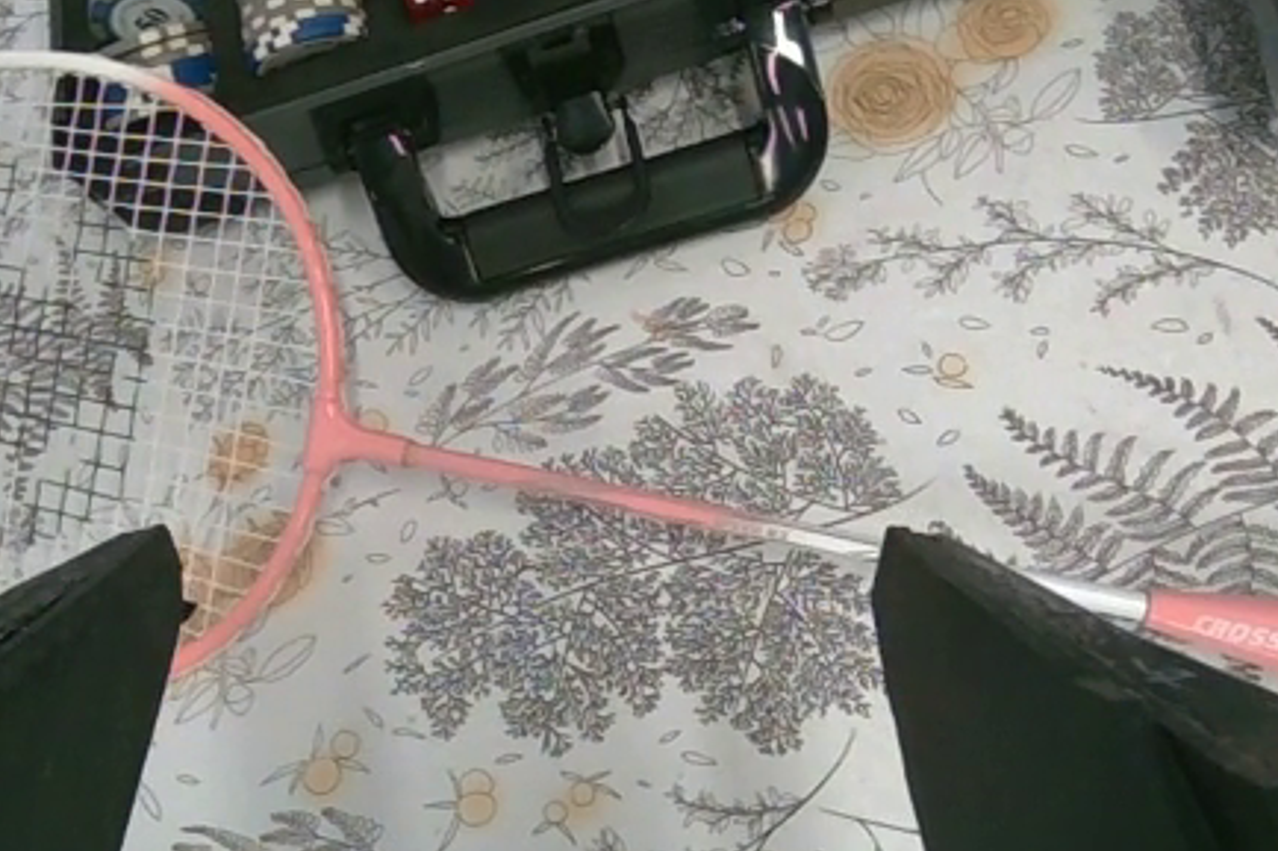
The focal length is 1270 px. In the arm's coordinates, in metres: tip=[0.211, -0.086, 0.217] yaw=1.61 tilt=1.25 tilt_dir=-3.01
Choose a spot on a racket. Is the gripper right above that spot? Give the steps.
Racket: pixel (25, 372)
Going straight down, the gripper lands at: (724, 746)
Error right in the image ≈ -0.237 m
Error up in the image ≈ 0.130 m
Image right, in the arm's axes = (cos(yaw), sin(yaw)) = (cos(1.61), sin(1.61)) = (-0.039, 0.999)
Image up, in the arm's axes = (-sin(yaw), cos(yaw)) = (-0.999, -0.039)
Move = error right × image right + error up × image up = -0.237 × (-0.039, 0.999) + 0.130 × (-0.999, -0.039) = (-0.121, -0.242) m
Goal = tip + move = (0.211, -0.086) + (-0.121, -0.242) = (0.090, -0.328) m
Length of the move = √((-0.121)² + (-0.242)²) = 0.271 m
Lined up (within 0.02 m)? 0.271 ≥ 0.02, so no
